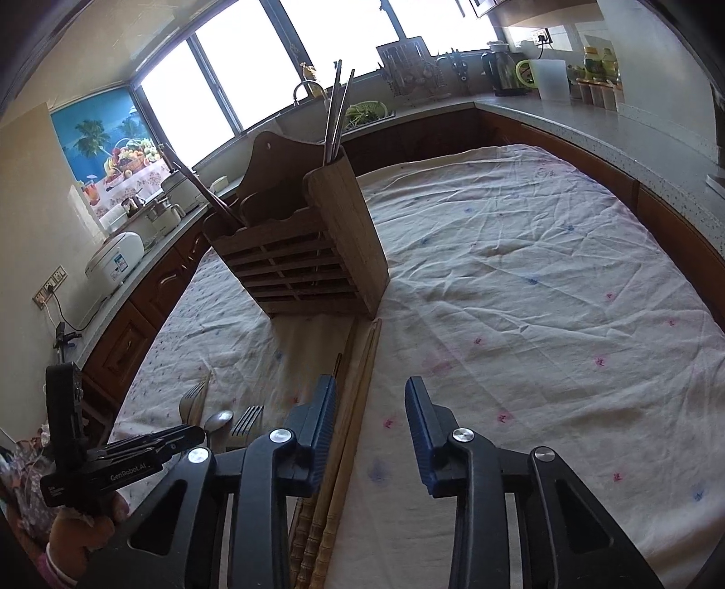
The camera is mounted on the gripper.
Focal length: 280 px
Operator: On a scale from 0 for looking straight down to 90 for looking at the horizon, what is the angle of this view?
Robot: 53 degrees
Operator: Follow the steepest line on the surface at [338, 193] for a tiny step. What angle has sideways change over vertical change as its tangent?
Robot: 0 degrees
